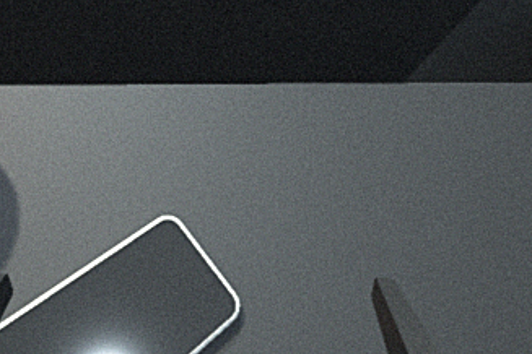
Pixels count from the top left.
Centering the tool tip on pixel <121, 192> calls for a sideways translation of 5.7cm to the left.
Centering the tool tip on pixel <510, 345> calls for a sideways translation of 18.0cm to the right.
The fingertips would draw even with pixel <121, 192> after a forward move of 13.7cm.
The approach depth from the fingertips to pixel <510, 345> is about 10.4cm.
According to the wrist camera, pixel <510, 345> sits relative to the claw's center line at 16.0cm down.
